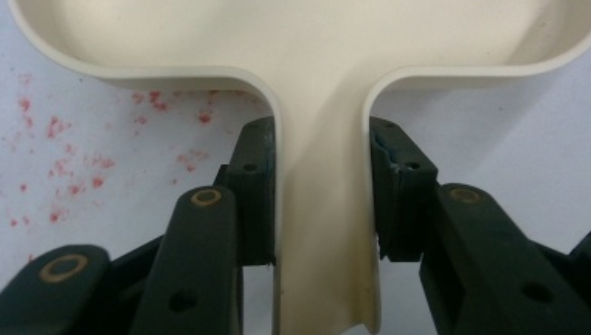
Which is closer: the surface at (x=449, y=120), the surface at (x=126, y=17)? The surface at (x=126, y=17).
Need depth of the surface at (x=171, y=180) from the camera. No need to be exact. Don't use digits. One hundred forty millimetres.
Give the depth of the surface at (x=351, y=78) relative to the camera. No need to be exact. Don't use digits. One hundred eight millimetres.
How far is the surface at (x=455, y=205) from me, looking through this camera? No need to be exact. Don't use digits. Sixty-eight millimetres.
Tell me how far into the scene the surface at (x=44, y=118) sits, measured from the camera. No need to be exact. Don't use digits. One hundred thirty-seven millimetres.
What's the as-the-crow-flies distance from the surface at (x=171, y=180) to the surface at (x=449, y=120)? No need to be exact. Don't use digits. One hundred seventeen millimetres.
